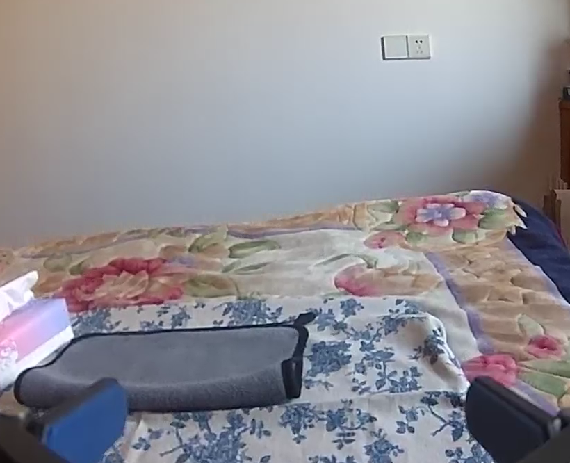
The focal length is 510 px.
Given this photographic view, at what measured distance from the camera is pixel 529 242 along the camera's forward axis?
0.878 metres

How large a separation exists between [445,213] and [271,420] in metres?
0.733

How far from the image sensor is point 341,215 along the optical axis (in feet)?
3.587

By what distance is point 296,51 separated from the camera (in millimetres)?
1747

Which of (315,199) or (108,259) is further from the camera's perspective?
(315,199)

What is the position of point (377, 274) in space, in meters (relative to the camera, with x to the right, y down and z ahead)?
(0.146, 0.067, 0.809)

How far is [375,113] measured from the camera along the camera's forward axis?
5.858 ft

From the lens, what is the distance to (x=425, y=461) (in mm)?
354

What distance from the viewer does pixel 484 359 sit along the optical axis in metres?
0.532

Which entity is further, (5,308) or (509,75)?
(509,75)

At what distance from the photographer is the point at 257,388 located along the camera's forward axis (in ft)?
1.481

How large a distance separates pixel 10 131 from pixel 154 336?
5.484 feet

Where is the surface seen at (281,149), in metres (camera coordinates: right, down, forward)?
(-0.014, -0.295, 1.843)

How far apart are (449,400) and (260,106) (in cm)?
152.2

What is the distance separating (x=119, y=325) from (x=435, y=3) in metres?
1.568

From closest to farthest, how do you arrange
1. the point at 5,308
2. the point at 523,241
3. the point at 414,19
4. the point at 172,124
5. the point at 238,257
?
the point at 5,308, the point at 523,241, the point at 238,257, the point at 414,19, the point at 172,124

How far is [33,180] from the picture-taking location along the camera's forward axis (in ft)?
6.294

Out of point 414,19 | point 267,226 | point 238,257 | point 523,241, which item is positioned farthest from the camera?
point 414,19

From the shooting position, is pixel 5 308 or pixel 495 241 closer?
pixel 5 308

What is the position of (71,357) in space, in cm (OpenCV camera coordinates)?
(-25.6, 14.8, 56.5)

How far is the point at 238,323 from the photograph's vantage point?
2.147 feet

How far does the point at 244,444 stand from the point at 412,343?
0.759 feet

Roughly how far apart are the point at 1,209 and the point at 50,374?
176.4 centimetres
